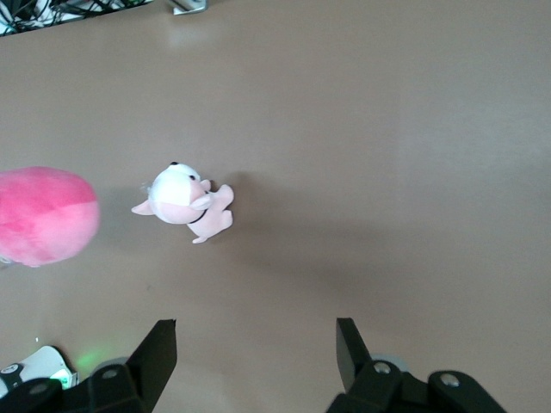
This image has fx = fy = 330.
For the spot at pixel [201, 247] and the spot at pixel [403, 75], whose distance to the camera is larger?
The spot at pixel [201, 247].
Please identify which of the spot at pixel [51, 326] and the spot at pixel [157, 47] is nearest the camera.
The spot at pixel [157, 47].
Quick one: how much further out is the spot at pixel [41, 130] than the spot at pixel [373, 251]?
35 cm.
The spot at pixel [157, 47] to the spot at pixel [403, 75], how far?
56 cm.
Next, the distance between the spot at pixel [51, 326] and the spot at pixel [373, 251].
102 cm.
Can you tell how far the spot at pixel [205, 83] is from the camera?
73 cm.
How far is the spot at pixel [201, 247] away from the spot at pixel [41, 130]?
64 cm.
